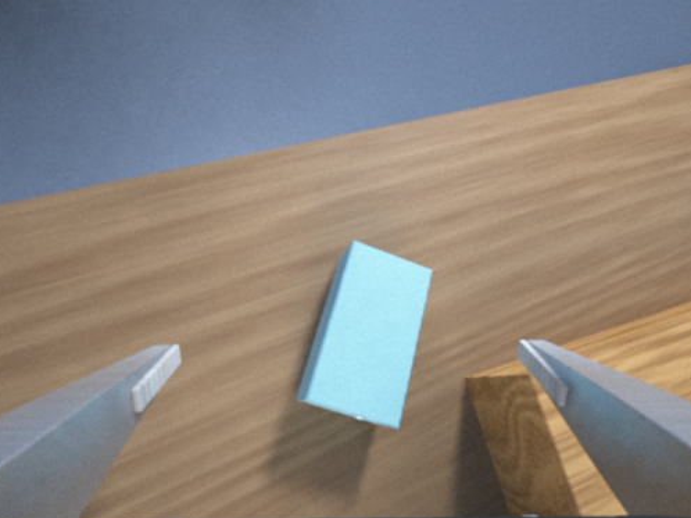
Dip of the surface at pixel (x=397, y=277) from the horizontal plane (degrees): 0
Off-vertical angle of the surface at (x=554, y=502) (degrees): 0
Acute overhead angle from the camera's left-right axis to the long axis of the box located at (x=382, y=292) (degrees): 74
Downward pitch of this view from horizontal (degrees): 66
